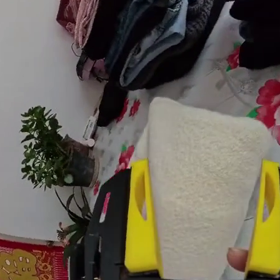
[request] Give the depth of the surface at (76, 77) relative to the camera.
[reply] 147.4 centimeters.
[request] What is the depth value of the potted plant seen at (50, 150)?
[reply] 101.2 centimeters or so.
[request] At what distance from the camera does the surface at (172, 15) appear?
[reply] That's 39.8 centimeters.
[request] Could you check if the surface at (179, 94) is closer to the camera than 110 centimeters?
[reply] yes
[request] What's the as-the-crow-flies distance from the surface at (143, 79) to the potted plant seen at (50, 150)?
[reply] Roughly 70.4 centimeters in a straight line.
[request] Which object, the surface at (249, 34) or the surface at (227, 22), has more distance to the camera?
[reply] The surface at (227, 22) is further.
